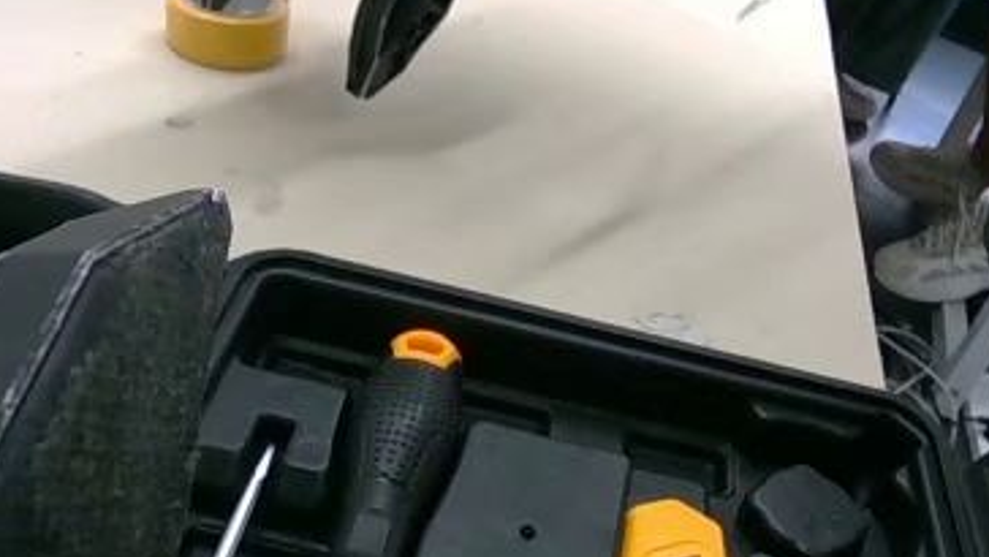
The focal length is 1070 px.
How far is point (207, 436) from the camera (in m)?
0.233
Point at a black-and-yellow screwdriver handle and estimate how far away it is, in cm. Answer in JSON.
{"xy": [406, 414], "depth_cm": 24.0}
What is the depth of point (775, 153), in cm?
47.6
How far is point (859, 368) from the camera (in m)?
0.359
